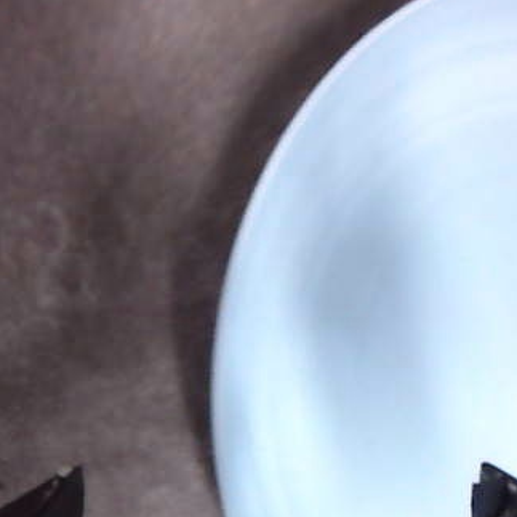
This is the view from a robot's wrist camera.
Input: Please say distance from gripper finger tip until the plate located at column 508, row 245.
Output: About 8.8 centimetres
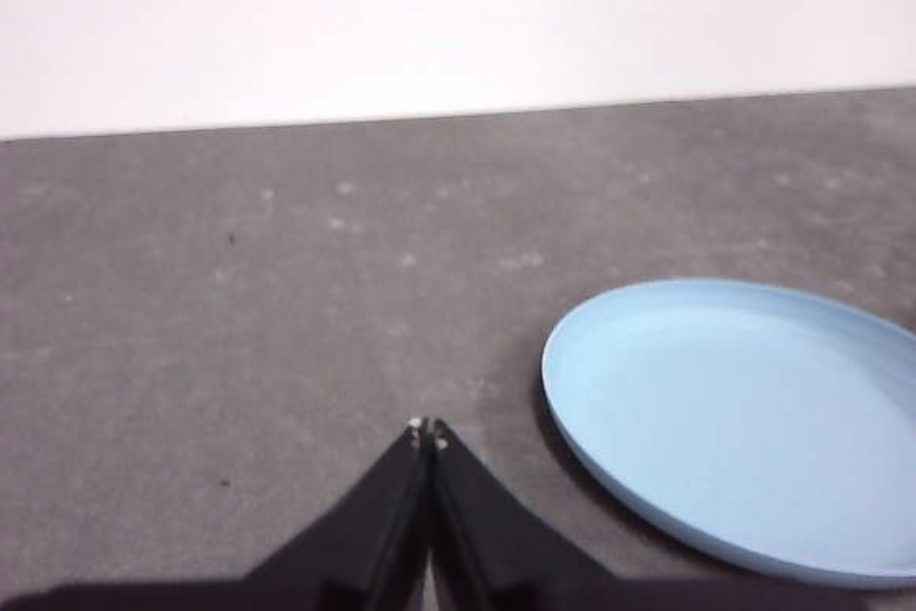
Input: Please say distance from gripper finger tip until the light-blue plate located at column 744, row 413.
Output: About 24.7 centimetres
